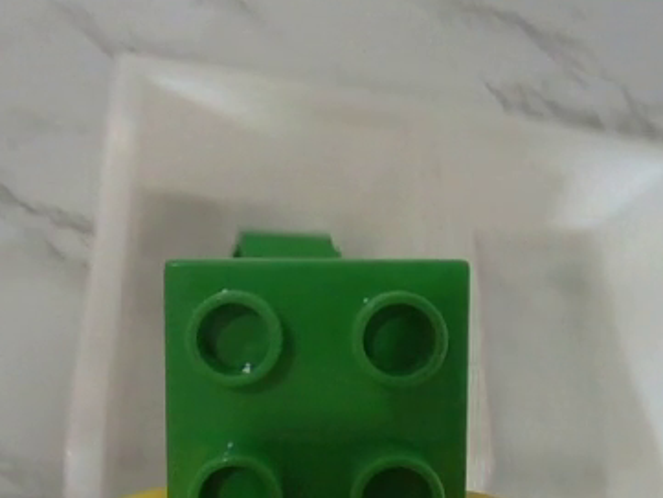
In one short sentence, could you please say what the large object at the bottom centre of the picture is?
It is a green toy building brick with round hollow studs.

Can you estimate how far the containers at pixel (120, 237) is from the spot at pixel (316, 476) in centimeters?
It comes to 17.3 cm.

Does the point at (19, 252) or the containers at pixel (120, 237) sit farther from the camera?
the point at (19, 252)

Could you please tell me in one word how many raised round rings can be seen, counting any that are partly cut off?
Four

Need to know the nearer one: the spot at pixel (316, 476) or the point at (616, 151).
It's the spot at pixel (316, 476).

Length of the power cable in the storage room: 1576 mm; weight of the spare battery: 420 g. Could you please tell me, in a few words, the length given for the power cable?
1576 mm

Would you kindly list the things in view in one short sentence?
There is a green toy brick, a smaller green piece behind it, a whitish container, a marble-patterned surface and a bit of yellow at the bottom edge.

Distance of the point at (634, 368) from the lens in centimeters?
Its depth is about 31.9 cm.

